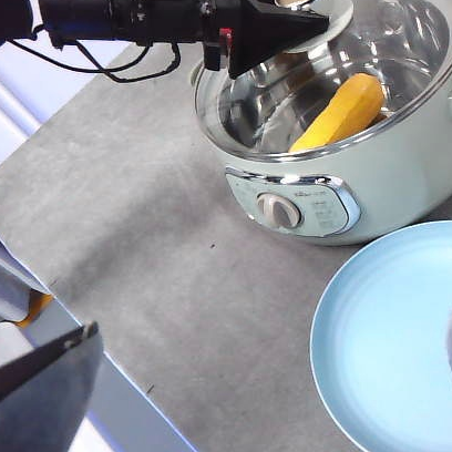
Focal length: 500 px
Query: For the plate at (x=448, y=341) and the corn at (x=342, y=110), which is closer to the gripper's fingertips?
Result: plate
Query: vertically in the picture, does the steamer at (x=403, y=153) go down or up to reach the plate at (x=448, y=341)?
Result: down
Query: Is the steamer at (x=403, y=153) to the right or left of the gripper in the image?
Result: right
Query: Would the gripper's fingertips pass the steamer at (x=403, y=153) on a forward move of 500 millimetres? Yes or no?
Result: Yes.
